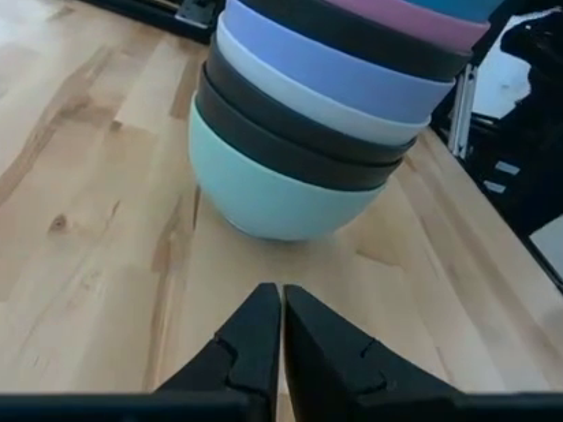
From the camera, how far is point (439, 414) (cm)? 3.9
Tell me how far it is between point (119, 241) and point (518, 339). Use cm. 25.8
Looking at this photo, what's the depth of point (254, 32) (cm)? 23.8
